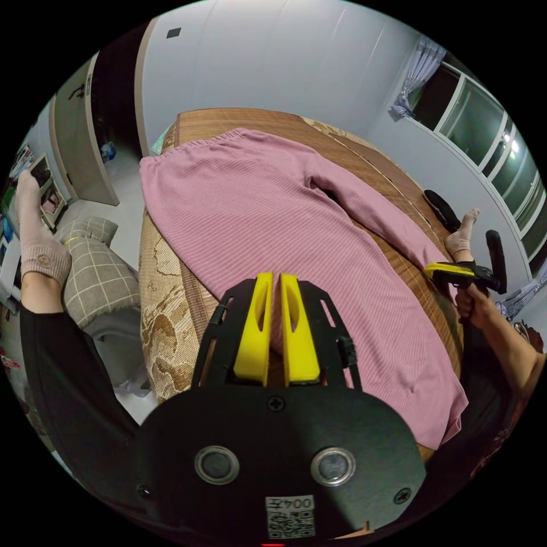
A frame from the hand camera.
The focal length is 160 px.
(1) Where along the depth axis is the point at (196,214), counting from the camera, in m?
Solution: 0.212 m
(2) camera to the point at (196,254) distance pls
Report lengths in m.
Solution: 0.185 m
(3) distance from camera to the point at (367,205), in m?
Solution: 0.298 m
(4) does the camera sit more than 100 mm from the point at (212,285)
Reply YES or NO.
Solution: YES
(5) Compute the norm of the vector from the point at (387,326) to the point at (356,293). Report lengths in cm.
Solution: 7.7 cm
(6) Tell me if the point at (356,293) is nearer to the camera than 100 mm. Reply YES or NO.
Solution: NO
